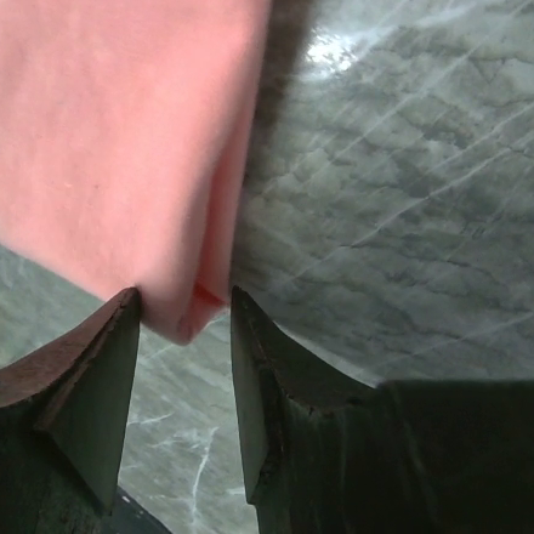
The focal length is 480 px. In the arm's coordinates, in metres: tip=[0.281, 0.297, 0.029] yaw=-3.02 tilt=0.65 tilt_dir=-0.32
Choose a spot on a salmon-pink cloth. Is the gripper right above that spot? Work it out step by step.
Salmon-pink cloth: pixel (57, 96)
Spot straight below the gripper: (183, 299)
Error right in the image ≈ -0.038 m
Error up in the image ≈ 0.058 m
Image right, in the arm's axes = (cos(yaw), sin(yaw)) = (cos(-3.02), sin(-3.02)) = (-0.993, -0.121)
Image up, in the arm's axes = (-sin(yaw), cos(yaw)) = (0.121, -0.993)
Move = error right × image right + error up × image up = -0.038 × (-0.993, -0.121) + 0.058 × (0.121, -0.993) = (0.045, -0.053) m
Goal = tip + move = (0.281, 0.297) + (0.045, -0.053) = (0.326, 0.244) m
Length of the move = √(0.045² + (-0.053)²) = 0.070 m
Lined up (within 0.02 m)? 0.070 ≥ 0.02, so no
